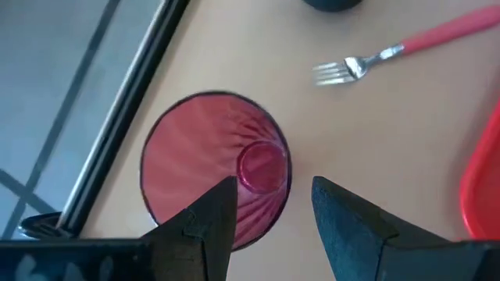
Input: What forward advance puts the fingertips level with the fork at 342,72? Use a full sentence.
Output: Only counting the approach direction, the fork at 342,72 is forward of the fingertip plane by 213 mm.
Input: Which way is the fork at 342,72 from the gripper, left or right? Use a full sentence.
Output: To center on the fork at 342,72, the arm must translate right.
Input: Vertical offset of the fork at 342,72 w.r.t. gripper axis, gripper frame. Use a full sentence.
Output: To bring the jaws onto the fork at 342,72 vertically in the wrist view, the gripper should travel 31 mm up.
